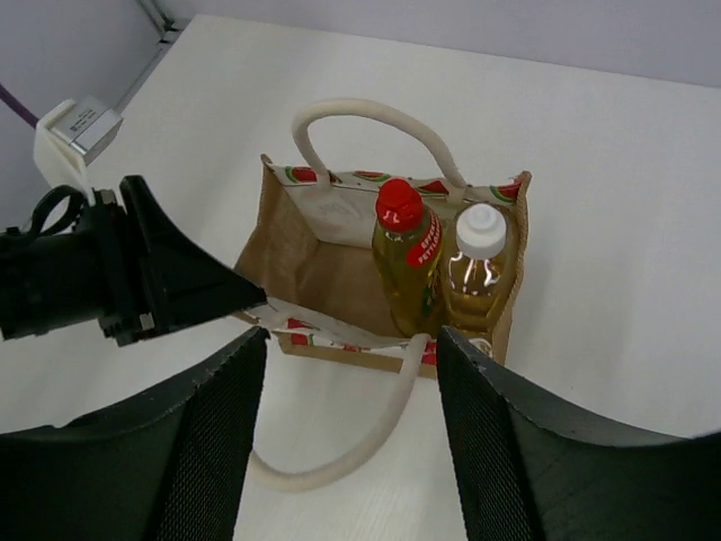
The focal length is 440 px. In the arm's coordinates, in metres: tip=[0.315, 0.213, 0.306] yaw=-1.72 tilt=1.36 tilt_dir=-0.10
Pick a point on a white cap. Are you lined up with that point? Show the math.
White cap: at (481, 224)
Going straight down, the gripper lands at: (420, 440)
Gap right in the picture ~ 0.058 m
Gap up in the picture ~ 0.100 m
Picture right, in the arm's axes = (cos(yaw), sin(yaw)) = (cos(-1.72), sin(-1.72)) = (-0.149, -0.989)
Picture up, in the arm's axes = (-sin(yaw), cos(yaw)) = (0.989, -0.149)
Move = gap right * picture right + gap up * picture up = 0.058 * (-0.149, -0.989) + 0.100 * (0.989, -0.149) = (0.090, -0.072) m
Goal = tip + move = (0.315, 0.213) + (0.090, -0.072) = (0.405, 0.141) m
Length of the move = sqrt(0.090**2 + (-0.072)**2) = 0.115 m
Lined up (within 0.02 m)? 0.115 >= 0.02, so no
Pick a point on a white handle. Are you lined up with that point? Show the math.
White handle: at (349, 106)
Going straight down, the gripper lands at: (420, 440)
Gap right in the picture ~ -0.007 m
Gap up in the picture ~ 0.134 m
Picture right, in the arm's axes = (cos(yaw), sin(yaw)) = (cos(-1.72), sin(-1.72)) = (-0.149, -0.989)
Picture up, in the arm's axes = (-sin(yaw), cos(yaw)) = (0.989, -0.149)
Move = gap right * picture right + gap up * picture up = -0.007 * (-0.149, -0.989) + 0.134 * (0.989, -0.149) = (0.134, -0.013) m
Goal = tip + move = (0.315, 0.213) + (0.134, -0.013) = (0.449, 0.200) m
Length of the move = sqrt(0.134**2 + (-0.013)**2) = 0.135 m
Lined up (within 0.02 m)? 0.135 >= 0.02, so no
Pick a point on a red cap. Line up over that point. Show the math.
Red cap: at (399, 205)
Going straight down, the gripper lands at: (420, 440)
Gap right in the picture ~ 0.011 m, ignoring height (the point only appears left of the landing spot because of the viewpoint)
Gap up in the picture ~ 0.111 m
Picture right, in the arm's axes = (cos(yaw), sin(yaw)) = (cos(-1.72), sin(-1.72)) = (-0.149, -0.989)
Picture up, in the arm's axes = (-sin(yaw), cos(yaw)) = (0.989, -0.149)
Move = gap right * picture right + gap up * picture up = 0.011 * (-0.149, -0.989) + 0.111 * (0.989, -0.149) = (0.108, -0.027) m
Goal = tip + move = (0.315, 0.213) + (0.108, -0.027) = (0.423, 0.186) m
Length of the move = sqrt(0.108**2 + (-0.027)**2) = 0.111 m
Lined up to begin with (within 0.02 m)? 0.111 >= 0.02, so no
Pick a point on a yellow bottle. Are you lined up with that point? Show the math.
Yellow bottle: at (407, 236)
Going straight down, the gripper lands at: (420, 440)
Gap right in the picture ~ 0.012 m, ignoring height (the point only appears left of the landing spot because of the viewpoint)
Gap up in the picture ~ 0.104 m
Picture right, in the arm's axes = (cos(yaw), sin(yaw)) = (cos(-1.72), sin(-1.72)) = (-0.149, -0.989)
Picture up, in the arm's axes = (-sin(yaw), cos(yaw)) = (0.989, -0.149)
Move = gap right * picture right + gap up * picture up = 0.012 * (-0.149, -0.989) + 0.104 * (0.989, -0.149) = (0.101, -0.027) m
Goal = tip + move = (0.315, 0.213) + (0.101, -0.027) = (0.416, 0.186) m
Length of the move = sqrt(0.101**2 + (-0.027)**2) = 0.105 m
Lined up (within 0.02 m)? 0.105 >= 0.02, so no
